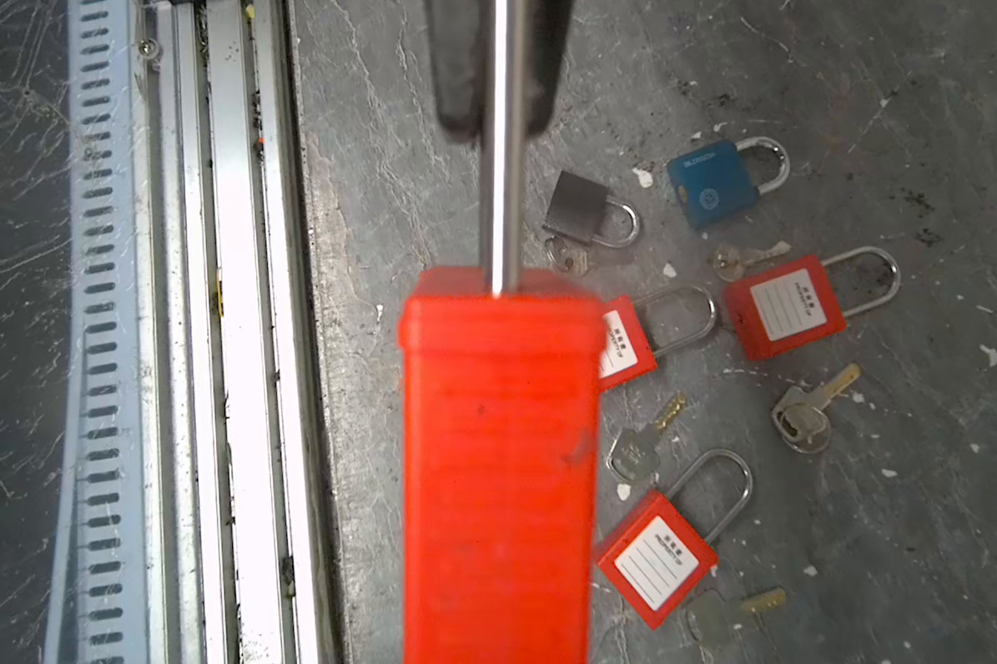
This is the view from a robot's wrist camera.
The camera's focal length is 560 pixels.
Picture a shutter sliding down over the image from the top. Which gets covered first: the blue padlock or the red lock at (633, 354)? the blue padlock
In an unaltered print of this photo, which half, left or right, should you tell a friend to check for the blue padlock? right
